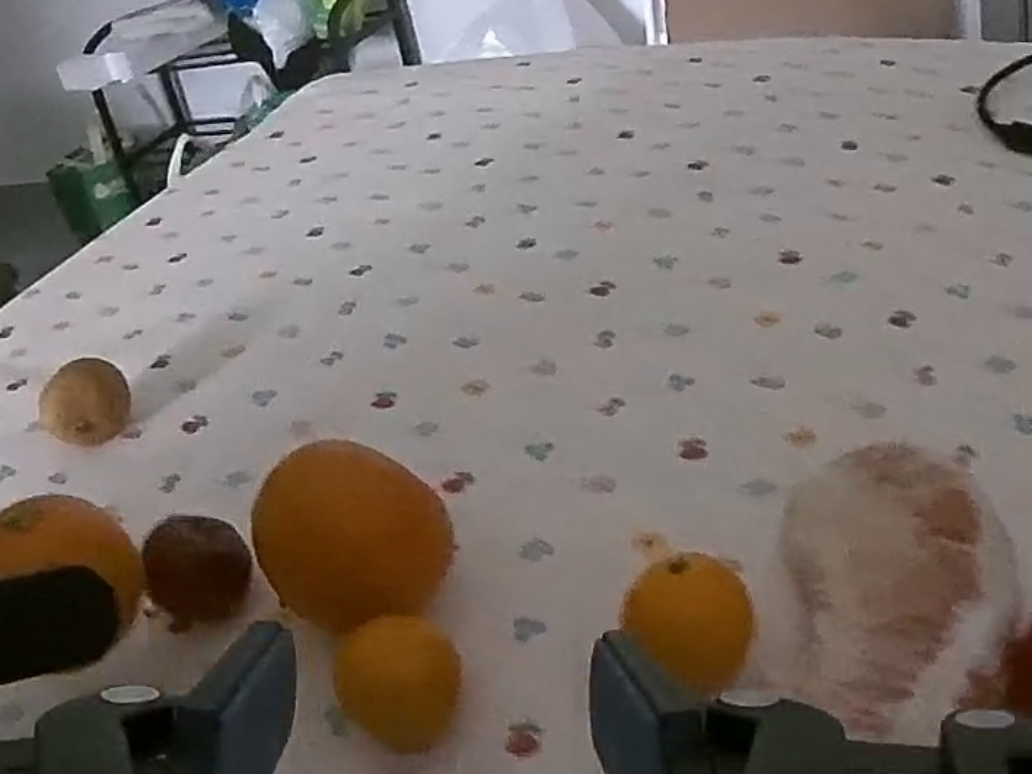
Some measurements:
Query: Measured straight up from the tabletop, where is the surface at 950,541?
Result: 0.7 in
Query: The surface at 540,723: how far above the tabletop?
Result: 0.0 in
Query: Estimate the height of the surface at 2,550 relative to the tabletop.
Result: 1.9 in
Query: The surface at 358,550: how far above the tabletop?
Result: 1.1 in
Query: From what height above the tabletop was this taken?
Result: 6.4 in
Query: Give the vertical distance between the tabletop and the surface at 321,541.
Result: 1.2 in
